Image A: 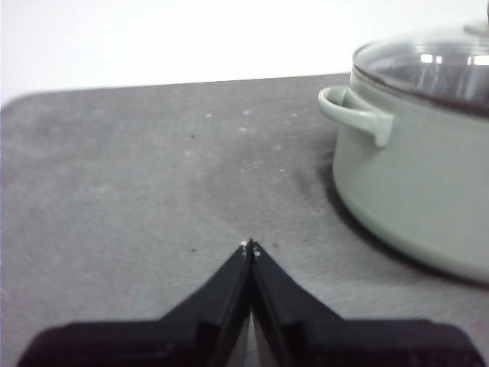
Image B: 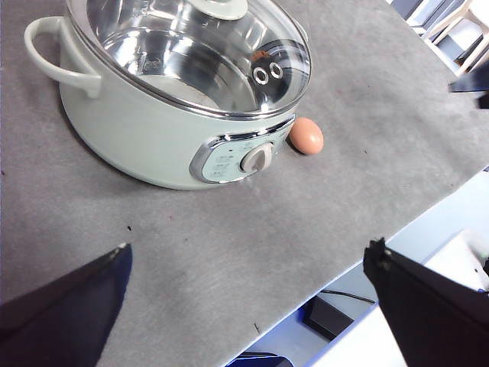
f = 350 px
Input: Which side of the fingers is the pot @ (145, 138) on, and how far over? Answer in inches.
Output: left 3.5
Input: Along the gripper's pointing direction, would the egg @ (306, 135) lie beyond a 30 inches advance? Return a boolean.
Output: False
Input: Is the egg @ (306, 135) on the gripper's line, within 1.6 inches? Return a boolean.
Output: False
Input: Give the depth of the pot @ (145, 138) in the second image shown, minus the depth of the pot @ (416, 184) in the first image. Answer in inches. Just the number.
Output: 2.2
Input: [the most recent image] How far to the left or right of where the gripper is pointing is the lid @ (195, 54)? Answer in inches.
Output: left 2.7
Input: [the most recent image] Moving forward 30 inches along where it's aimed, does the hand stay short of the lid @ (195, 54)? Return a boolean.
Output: False
